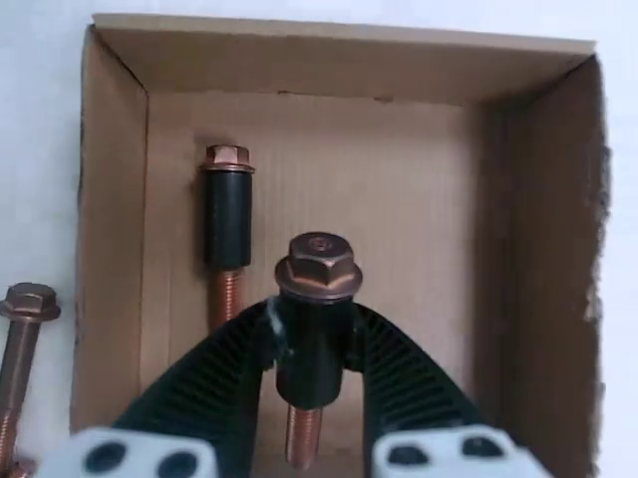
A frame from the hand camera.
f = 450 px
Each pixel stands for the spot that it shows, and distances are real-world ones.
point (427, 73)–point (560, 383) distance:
115 millimetres
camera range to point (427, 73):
154 millimetres
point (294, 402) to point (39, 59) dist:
165 millimetres
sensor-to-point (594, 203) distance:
139 millimetres
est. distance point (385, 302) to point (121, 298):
100 millimetres
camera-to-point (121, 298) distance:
159 millimetres
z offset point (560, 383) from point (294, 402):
25 millimetres
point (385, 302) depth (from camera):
184 millimetres
